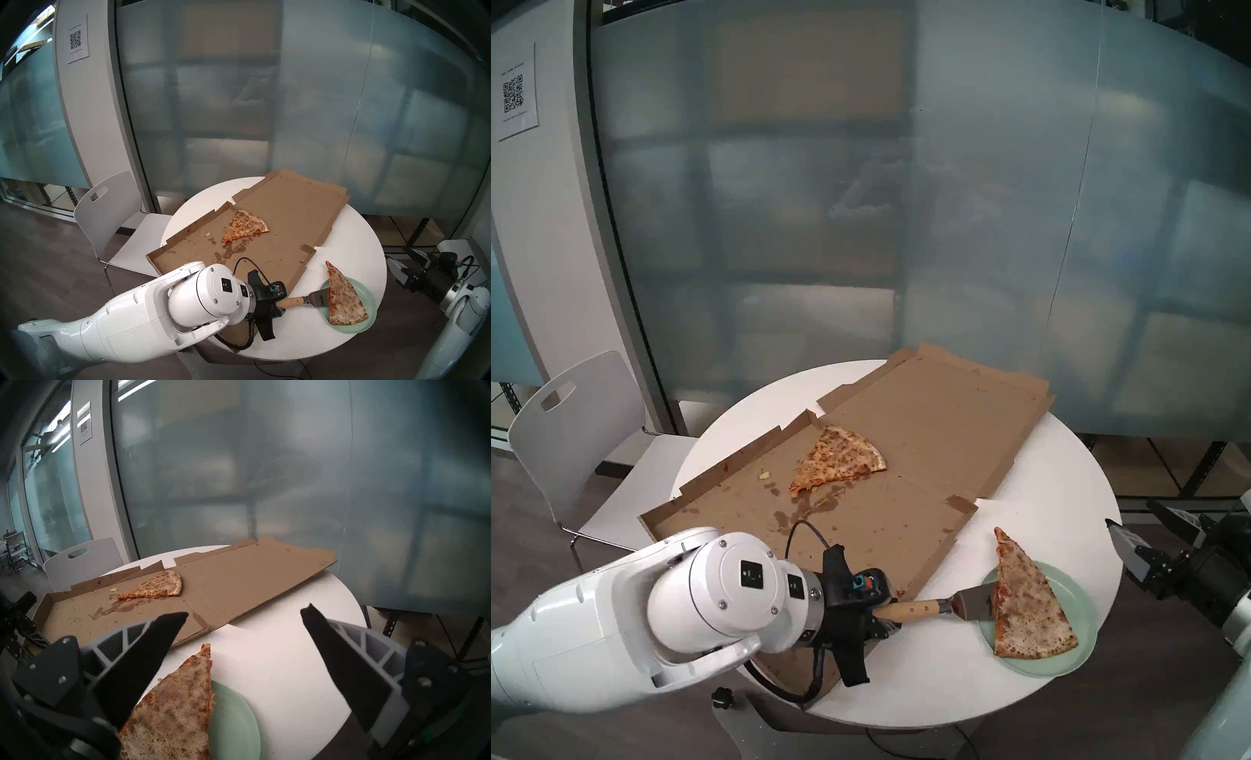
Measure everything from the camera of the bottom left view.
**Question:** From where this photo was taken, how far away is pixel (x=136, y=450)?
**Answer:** Depth: 39.8 in.

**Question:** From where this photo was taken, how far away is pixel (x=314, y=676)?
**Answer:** Depth: 11.0 in.

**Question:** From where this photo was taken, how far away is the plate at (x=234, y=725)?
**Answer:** Depth: 8.3 in.

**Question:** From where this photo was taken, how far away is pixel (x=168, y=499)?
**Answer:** Depth: 42.3 in.

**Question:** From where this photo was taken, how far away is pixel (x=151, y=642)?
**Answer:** Depth: 3.2 in.

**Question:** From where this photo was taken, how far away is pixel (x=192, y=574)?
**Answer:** Depth: 25.7 in.

